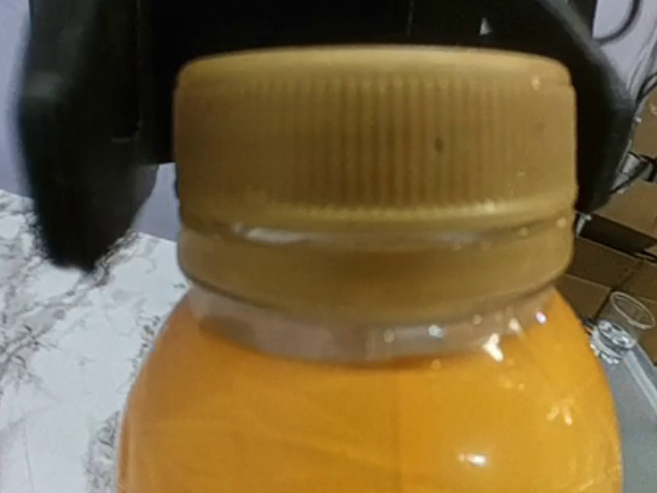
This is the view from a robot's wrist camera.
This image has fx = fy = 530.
Comparing how far point (589, 244) and point (536, 324) are from the camera, the nearer is point (536, 324).
From the look of it, point (611, 22) is 59.7 cm from the camera.
Measured from the camera, point (583, 275) is 212.4 cm away.
